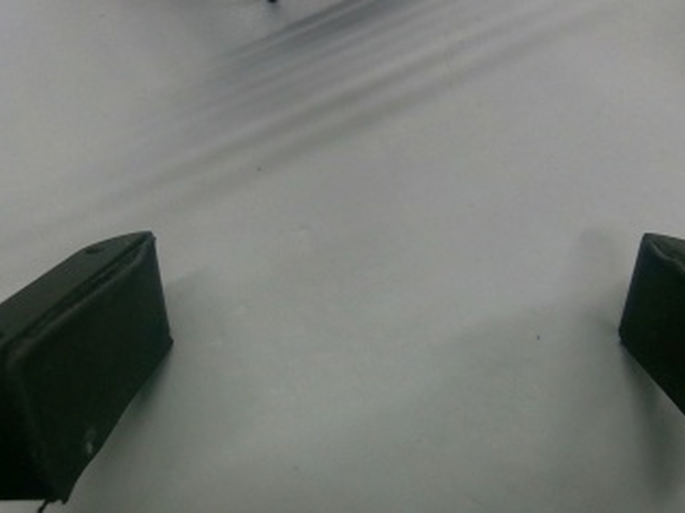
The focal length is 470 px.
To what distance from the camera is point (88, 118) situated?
0.396ft

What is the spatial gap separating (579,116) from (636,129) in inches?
0.59

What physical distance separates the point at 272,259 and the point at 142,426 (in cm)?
4.3

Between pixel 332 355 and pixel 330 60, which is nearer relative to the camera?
pixel 332 355

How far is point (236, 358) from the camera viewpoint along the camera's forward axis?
3.85 inches

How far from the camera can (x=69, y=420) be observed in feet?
0.207

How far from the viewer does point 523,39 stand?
127mm

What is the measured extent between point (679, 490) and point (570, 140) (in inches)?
3.18

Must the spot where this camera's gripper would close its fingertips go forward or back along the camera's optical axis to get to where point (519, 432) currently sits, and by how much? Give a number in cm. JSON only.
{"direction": "back", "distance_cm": 2.1}

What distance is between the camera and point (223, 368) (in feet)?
0.319

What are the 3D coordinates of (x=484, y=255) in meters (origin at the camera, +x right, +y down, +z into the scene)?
(0.032, 0.000, 0.104)

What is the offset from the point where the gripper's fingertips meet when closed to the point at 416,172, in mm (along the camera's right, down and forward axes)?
(3, -23, 2)

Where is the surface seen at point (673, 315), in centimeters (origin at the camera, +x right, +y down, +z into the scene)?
(5.1, 0.9, 6.9)

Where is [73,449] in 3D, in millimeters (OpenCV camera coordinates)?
(-36, 26, 64)

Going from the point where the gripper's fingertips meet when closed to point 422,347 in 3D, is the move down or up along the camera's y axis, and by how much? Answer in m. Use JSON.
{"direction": "down", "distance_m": 0.017}

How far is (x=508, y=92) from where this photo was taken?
0.121 metres

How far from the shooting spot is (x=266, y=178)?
11.3 centimetres

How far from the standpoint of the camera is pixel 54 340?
6.0 cm

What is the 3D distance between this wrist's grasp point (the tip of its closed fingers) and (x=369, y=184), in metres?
0.021

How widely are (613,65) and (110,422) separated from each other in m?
0.144

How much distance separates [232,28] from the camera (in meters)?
0.131

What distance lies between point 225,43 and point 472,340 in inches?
4.01

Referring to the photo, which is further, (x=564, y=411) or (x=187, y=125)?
(x=187, y=125)

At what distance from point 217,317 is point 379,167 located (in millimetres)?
52
